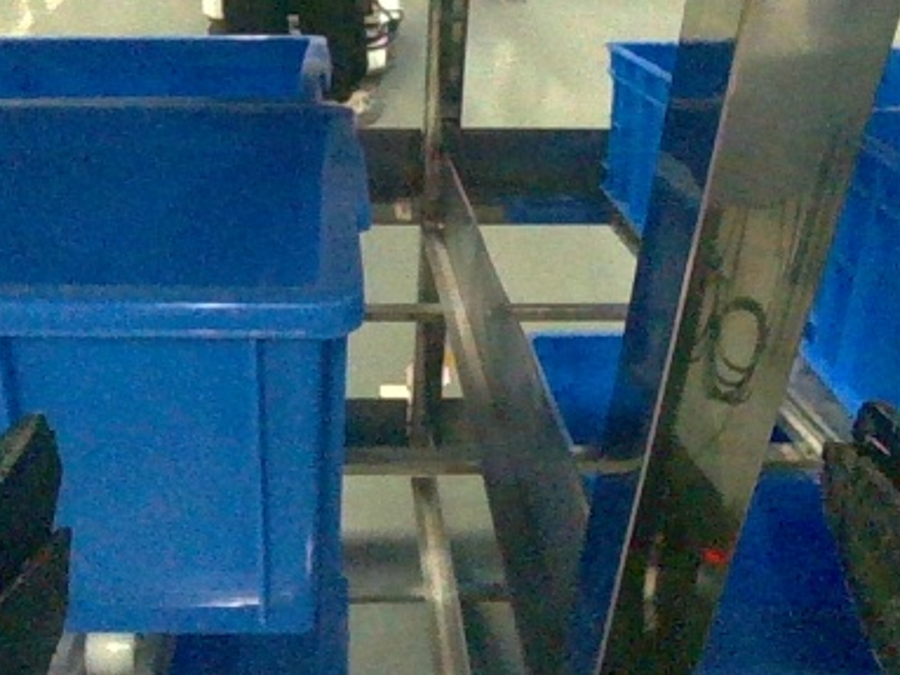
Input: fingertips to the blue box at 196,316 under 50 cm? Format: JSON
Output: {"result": true}
